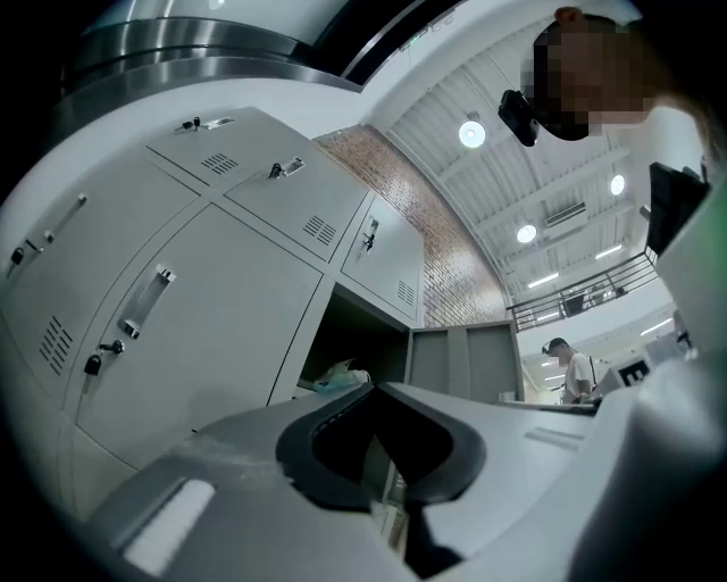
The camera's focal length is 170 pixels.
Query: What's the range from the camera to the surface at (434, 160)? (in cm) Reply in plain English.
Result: Measured from the camera, the surface at (434, 160) is 296.2 centimetres away.
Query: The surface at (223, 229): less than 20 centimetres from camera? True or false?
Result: False.
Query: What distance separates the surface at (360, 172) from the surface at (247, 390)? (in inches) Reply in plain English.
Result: The straight-line distance between the surface at (360, 172) and the surface at (247, 390) is 71.8 inches.
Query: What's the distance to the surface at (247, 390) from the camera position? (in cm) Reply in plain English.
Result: Measured from the camera, the surface at (247, 390) is 19.3 centimetres away.
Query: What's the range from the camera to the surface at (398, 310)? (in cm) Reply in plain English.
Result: The surface at (398, 310) is at a depth of 45.6 centimetres.
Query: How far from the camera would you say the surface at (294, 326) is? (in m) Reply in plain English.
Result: In this image, the depth of the surface at (294, 326) is roughly 0.272 metres.
